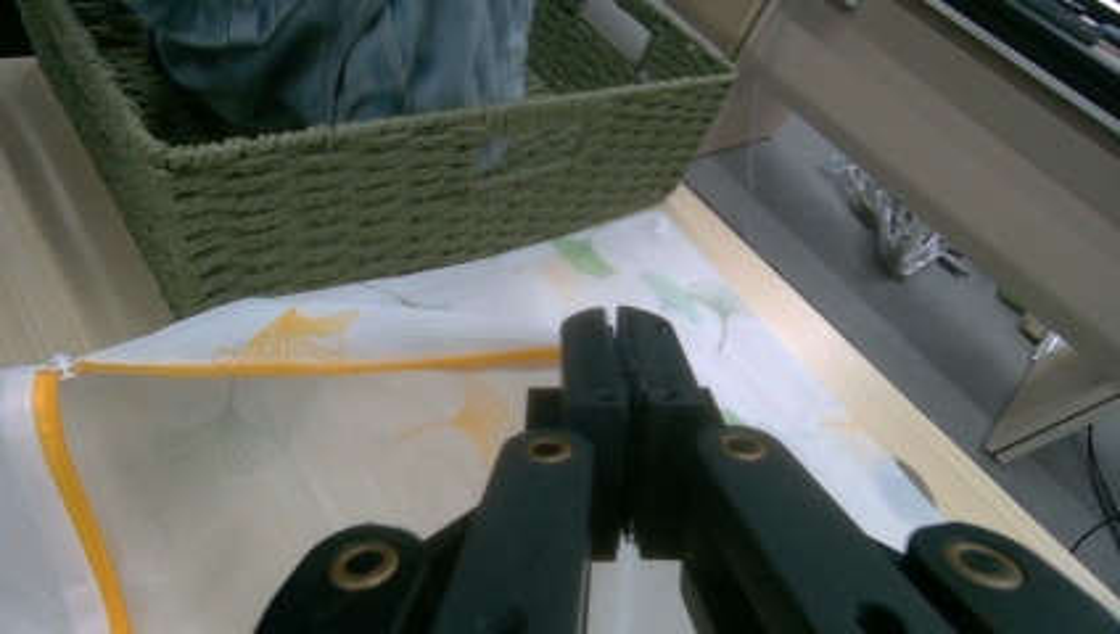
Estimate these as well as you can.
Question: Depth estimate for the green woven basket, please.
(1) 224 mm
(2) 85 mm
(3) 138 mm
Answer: (1)

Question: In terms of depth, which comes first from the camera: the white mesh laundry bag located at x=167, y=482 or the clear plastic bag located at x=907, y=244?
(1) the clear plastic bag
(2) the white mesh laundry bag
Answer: (2)

